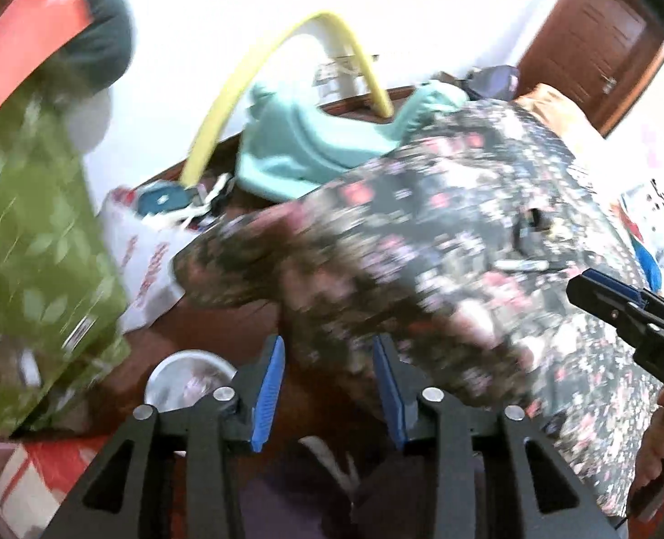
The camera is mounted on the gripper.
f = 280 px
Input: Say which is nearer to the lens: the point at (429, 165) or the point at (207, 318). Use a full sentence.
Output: Between the point at (429, 165) and the point at (207, 318), the one that comes first in depth is the point at (429, 165).
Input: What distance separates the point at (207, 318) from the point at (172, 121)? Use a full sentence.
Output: The segment joining the point at (207, 318) and the point at (172, 121) has a length of 52 cm.
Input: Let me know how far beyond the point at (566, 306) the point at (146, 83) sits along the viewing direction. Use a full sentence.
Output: The distance from the camera to the point at (146, 83) exceeds that to the point at (566, 306) by 20 cm.
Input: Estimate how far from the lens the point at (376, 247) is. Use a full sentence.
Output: Along the camera's viewing axis, the point at (376, 247) is 21 cm out.
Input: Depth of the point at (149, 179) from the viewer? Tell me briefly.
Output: The camera depth at the point at (149, 179) is 65 cm.
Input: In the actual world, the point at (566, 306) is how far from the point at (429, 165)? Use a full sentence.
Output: The distance separating the point at (566, 306) and the point at (429, 165) is roughly 22 cm.
